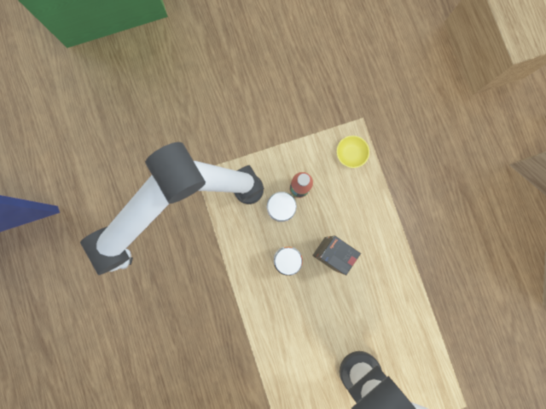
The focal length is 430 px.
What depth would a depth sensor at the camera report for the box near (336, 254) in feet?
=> 3.4 ft.
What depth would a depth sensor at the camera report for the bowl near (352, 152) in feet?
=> 4.1 ft.
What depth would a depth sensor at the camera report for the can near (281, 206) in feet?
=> 4.0 ft.
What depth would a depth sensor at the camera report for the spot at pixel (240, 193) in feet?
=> 3.6 ft.
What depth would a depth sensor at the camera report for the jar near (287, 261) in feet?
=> 3.6 ft.
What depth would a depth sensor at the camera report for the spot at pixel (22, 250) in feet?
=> 7.0 ft.
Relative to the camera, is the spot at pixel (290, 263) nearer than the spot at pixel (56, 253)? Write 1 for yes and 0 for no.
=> 1
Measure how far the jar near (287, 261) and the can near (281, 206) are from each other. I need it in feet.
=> It comes to 0.6 ft.
